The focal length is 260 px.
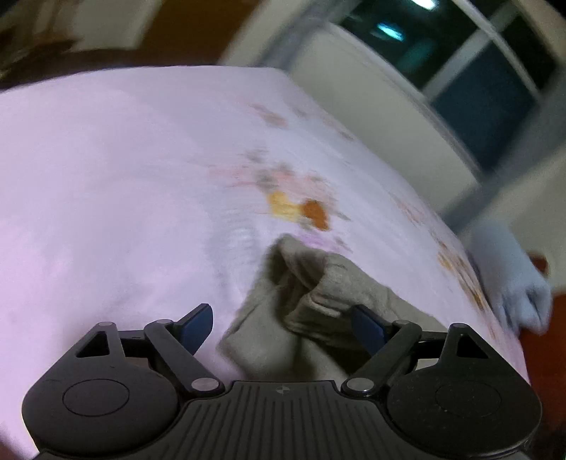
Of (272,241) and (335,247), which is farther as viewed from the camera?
(335,247)

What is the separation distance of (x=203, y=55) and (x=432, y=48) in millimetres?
1589

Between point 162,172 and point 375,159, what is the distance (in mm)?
1031

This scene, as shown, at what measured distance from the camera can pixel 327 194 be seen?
47.6 centimetres

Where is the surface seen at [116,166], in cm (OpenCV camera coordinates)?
(-15.8, -7.4, 20.6)

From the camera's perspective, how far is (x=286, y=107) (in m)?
0.721

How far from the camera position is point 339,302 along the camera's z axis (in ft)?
0.491

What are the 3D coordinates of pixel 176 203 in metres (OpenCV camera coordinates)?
(-0.101, -0.039, 0.232)

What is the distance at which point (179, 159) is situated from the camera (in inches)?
10.91

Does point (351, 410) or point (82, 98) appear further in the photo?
point (82, 98)

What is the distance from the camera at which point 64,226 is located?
0.142 m

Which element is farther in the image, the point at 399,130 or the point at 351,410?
the point at 399,130

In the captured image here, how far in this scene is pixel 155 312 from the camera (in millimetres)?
159

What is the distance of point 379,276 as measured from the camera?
1.311 ft

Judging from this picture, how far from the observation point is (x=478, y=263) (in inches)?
46.24

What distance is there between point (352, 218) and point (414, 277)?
176mm

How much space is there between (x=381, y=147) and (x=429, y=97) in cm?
54.7

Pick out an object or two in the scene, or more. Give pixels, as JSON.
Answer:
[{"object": "pants", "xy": [311, 301]}]
